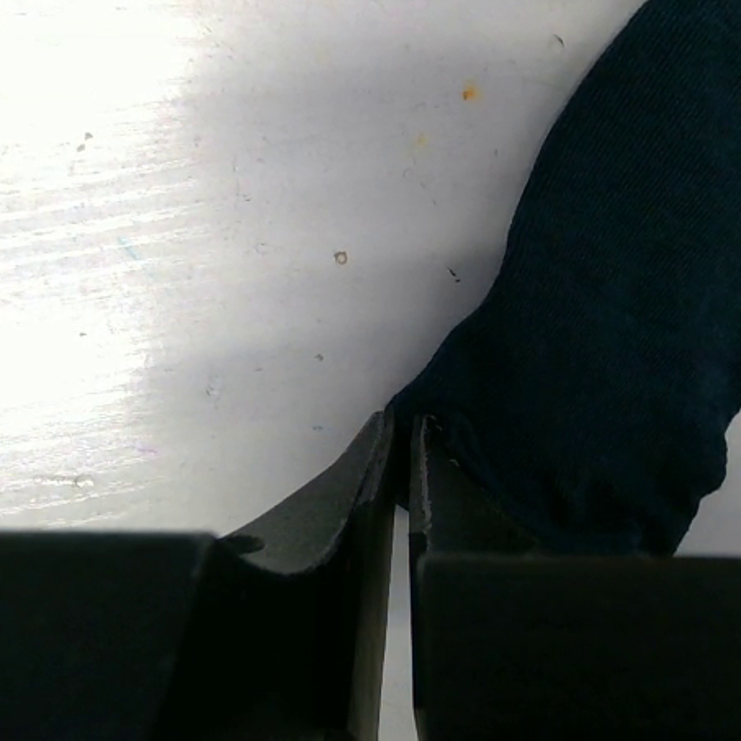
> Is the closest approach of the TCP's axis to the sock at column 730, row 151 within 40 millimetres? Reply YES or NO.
NO
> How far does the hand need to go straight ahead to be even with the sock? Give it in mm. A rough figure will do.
42 millimetres
